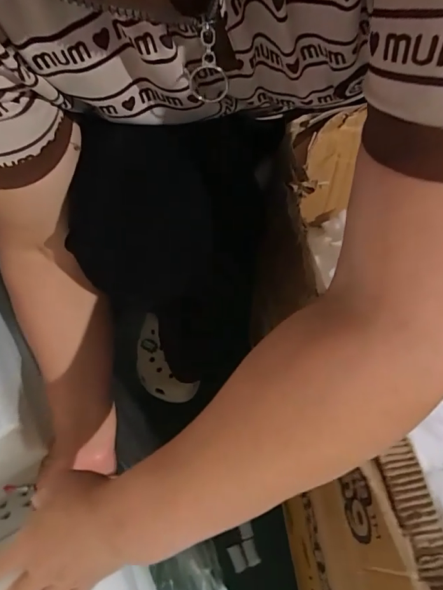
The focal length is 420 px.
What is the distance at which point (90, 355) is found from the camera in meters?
0.42

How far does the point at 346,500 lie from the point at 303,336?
173 millimetres

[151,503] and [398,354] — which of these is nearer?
[398,354]

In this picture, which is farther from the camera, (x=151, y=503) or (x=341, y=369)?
(x=151, y=503)

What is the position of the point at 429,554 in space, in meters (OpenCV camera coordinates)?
(0.112, 0.139, 0.224)

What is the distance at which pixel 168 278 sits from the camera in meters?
0.58

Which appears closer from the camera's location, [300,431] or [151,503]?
[300,431]

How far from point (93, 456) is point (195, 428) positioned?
0.27m

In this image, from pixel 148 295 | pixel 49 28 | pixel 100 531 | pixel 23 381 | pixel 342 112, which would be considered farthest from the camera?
pixel 148 295

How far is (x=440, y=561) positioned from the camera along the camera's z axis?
219 millimetres

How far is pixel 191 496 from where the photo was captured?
24.0cm

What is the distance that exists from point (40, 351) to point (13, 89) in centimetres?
25.5

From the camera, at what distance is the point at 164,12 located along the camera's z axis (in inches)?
7.85

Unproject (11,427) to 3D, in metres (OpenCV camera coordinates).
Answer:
(-0.205, 0.129, 0.405)

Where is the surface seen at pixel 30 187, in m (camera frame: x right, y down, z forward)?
(-0.139, -0.078, 0.302)

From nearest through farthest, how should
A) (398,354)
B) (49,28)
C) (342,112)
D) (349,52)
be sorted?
(398,354), (49,28), (349,52), (342,112)

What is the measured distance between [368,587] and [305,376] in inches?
7.47

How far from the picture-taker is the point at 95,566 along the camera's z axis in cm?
28.9

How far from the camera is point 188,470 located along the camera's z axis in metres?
0.25

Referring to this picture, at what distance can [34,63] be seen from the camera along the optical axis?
0.23 meters

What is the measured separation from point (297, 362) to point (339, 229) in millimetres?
285

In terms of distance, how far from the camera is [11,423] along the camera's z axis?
407 millimetres

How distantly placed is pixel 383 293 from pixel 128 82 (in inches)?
7.92
